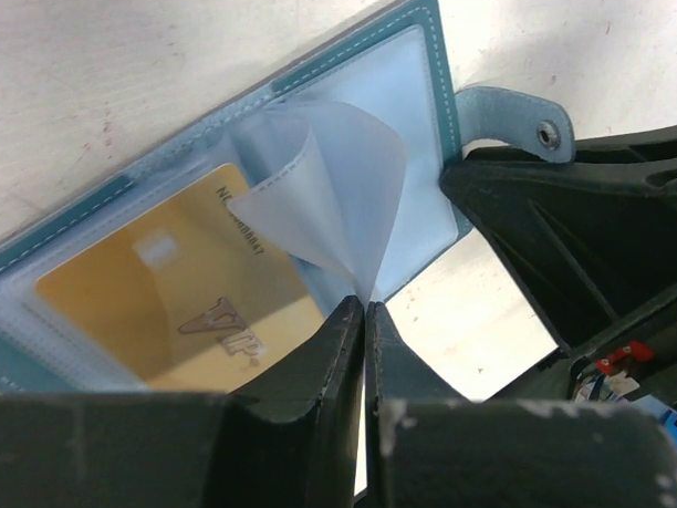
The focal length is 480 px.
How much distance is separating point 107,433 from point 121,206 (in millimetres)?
104

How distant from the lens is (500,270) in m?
0.247

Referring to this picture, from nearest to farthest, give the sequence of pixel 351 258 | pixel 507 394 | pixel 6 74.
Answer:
pixel 6 74, pixel 351 258, pixel 507 394

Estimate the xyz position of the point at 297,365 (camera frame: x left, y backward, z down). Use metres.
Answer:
(0.008, -0.092, 0.021)

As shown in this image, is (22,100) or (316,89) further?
(316,89)

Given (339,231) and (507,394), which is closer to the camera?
(339,231)

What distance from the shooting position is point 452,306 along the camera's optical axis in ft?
0.778

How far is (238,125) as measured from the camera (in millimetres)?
132

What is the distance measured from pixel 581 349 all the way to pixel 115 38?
0.156 metres

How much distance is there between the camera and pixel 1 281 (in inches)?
4.74

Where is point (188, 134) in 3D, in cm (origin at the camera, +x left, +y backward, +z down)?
(3.9, -12.9, -3.1)

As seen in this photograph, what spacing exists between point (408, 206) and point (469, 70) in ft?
0.178

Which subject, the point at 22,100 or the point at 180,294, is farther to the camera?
the point at 180,294

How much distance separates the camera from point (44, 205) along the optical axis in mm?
119

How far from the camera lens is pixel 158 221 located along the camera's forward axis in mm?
131

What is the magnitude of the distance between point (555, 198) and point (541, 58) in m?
0.077

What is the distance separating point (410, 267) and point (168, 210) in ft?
0.340

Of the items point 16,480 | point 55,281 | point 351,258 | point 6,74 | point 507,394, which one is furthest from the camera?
point 507,394

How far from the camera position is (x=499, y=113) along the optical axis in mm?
165

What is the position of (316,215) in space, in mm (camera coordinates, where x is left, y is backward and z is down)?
(6, -138, -11)

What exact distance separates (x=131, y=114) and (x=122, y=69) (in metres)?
0.010

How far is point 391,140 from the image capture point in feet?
0.467

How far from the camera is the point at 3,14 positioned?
0.099m
